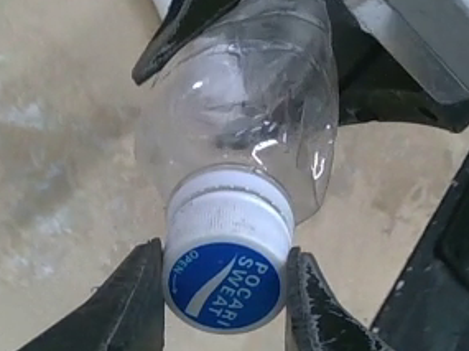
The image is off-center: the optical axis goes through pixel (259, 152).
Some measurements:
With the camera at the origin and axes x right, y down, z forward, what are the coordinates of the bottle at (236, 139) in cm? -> (-0.6, -0.3, 16.6)
